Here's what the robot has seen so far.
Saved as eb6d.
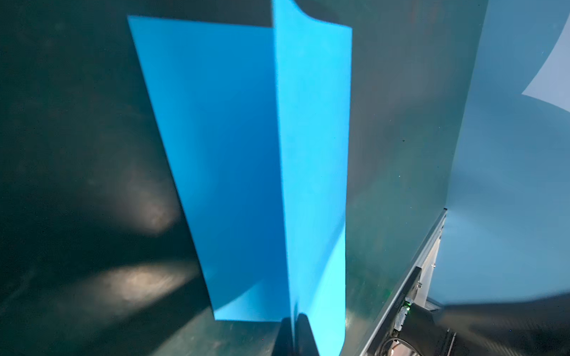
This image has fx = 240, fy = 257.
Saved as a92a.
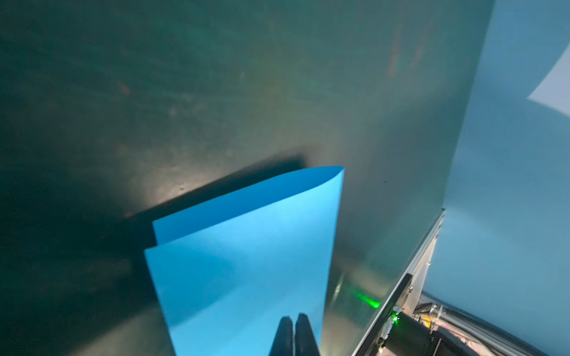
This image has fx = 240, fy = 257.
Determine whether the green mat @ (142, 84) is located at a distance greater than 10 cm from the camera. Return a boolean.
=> false
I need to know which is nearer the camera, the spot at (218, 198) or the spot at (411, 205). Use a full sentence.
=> In the depth comparison of the spot at (218, 198) and the spot at (411, 205), the closer one is the spot at (218, 198).
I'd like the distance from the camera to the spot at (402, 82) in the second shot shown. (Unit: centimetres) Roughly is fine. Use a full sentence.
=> From the lens, the spot at (402, 82) in the second shot shown is about 18 cm away.
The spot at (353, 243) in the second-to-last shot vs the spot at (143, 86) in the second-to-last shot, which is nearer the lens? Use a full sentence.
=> Out of the spot at (353, 243) in the second-to-last shot and the spot at (143, 86) in the second-to-last shot, closest to the camera is the spot at (143, 86) in the second-to-last shot.
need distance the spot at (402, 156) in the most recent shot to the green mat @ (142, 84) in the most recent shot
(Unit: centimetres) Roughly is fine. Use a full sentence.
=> The real-world distance between the spot at (402, 156) in the most recent shot and the green mat @ (142, 84) in the most recent shot is approximately 23 cm.
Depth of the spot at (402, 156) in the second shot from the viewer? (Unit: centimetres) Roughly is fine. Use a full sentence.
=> The spot at (402, 156) in the second shot is at a depth of 23 cm.
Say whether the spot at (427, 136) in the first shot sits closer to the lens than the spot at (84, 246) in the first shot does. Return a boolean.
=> false
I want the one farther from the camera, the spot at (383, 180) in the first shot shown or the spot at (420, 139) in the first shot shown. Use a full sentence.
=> Depth comparison of the spot at (383, 180) in the first shot shown and the spot at (420, 139) in the first shot shown: the farther is the spot at (420, 139) in the first shot shown.
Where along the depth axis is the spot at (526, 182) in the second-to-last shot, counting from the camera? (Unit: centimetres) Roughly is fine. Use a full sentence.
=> The spot at (526, 182) in the second-to-last shot has a depth from the camera of 42 cm.
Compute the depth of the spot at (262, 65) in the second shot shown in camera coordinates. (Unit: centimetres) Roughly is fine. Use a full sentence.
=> The depth at the spot at (262, 65) in the second shot shown is 9 cm.
